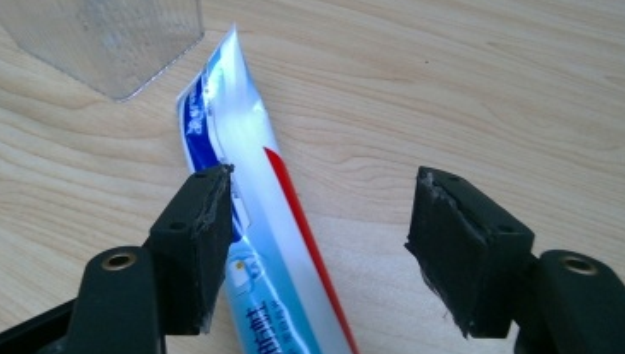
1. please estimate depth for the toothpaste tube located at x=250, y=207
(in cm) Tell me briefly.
Approximately 14.4 centimetres.
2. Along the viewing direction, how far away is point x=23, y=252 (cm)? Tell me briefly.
That's 16.1 centimetres.
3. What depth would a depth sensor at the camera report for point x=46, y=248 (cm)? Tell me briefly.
16.3 centimetres, roughly.
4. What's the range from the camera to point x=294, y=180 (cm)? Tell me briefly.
The depth is 19.3 centimetres.
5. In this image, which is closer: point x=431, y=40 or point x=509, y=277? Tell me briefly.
Pretty sure it's point x=509, y=277.
